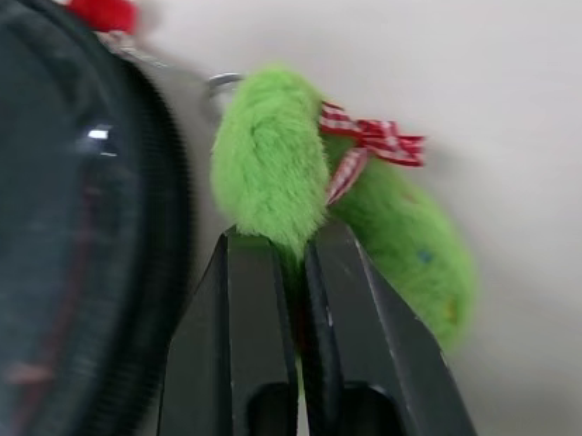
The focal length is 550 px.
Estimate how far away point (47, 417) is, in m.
0.107
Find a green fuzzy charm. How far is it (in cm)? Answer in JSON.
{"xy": [274, 159], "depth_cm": 8.9}
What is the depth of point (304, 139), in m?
0.092
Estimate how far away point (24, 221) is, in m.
0.124
